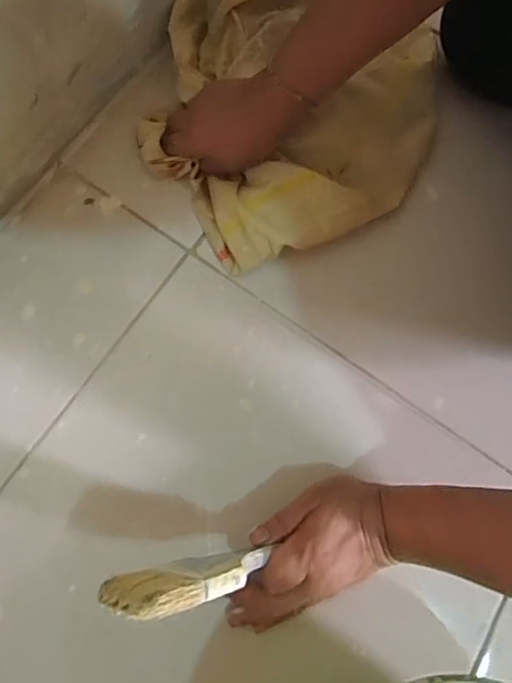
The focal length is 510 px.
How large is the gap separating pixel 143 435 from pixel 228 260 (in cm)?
18.4

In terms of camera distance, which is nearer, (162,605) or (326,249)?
(162,605)

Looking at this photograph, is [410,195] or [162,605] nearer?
[162,605]

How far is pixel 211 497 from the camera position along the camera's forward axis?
1.530 feet

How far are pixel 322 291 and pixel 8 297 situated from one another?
1.021 feet

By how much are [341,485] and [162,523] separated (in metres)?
0.16

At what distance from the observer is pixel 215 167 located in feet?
1.63

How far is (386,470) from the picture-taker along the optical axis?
0.49 metres

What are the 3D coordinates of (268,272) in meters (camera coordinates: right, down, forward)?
(0.013, -0.072, 0.510)

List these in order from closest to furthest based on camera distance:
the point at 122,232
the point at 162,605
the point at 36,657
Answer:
the point at 162,605 < the point at 36,657 < the point at 122,232

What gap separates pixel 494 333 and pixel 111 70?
48.5cm

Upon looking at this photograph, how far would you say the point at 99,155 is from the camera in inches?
20.40

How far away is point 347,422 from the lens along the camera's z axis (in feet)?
1.61

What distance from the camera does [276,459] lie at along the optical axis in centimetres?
47.9

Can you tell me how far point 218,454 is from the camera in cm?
47.2

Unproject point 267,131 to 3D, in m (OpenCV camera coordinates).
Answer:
(0.012, -0.207, 0.474)

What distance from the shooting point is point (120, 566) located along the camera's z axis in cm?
45.0

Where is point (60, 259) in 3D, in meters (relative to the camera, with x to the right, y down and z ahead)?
(-0.196, -0.083, 0.494)

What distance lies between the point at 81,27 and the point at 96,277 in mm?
235

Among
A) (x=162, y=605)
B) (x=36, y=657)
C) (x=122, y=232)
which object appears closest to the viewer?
(x=162, y=605)

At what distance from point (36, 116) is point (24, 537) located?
0.38 m

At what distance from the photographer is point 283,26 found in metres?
0.50

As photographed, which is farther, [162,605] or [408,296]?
[408,296]
